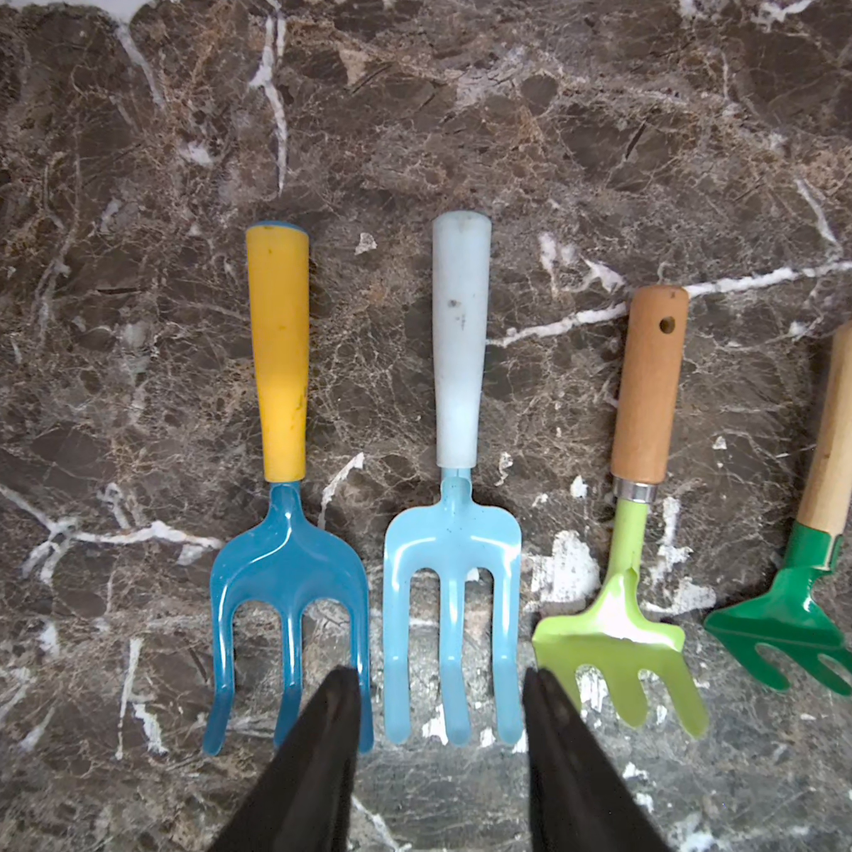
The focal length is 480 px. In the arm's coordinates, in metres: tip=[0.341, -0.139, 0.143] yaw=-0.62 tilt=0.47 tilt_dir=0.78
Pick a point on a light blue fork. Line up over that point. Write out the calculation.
Light blue fork: at (452, 537)
Going straight down, the gripper lands at: (416, 543)
Offset right in the image ≈ 0.017 m
Offset up in the image ≈ 0.002 m
Image right, in the arm's axes = (cos(yaw), sin(yaw)) = (cos(-0.62), sin(-0.62)) = (0.814, -0.581)
Image up, in the arm's axes = (-sin(yaw), cos(yaw)) = (0.581, 0.814)
Move = offset right × image right + offset up × image up = 0.017 × (0.814, -0.581) + 0.002 × (0.581, 0.814) = (0.015, -0.008) m
Goal = tip + move = (0.341, -0.139) + (0.015, -0.008) = (0.356, -0.147) m
Distance to move = √(0.015² + (-0.008)²) = 0.017 m
Lined up already (within 0.02 m)? 0.017 < 0.02, so yes
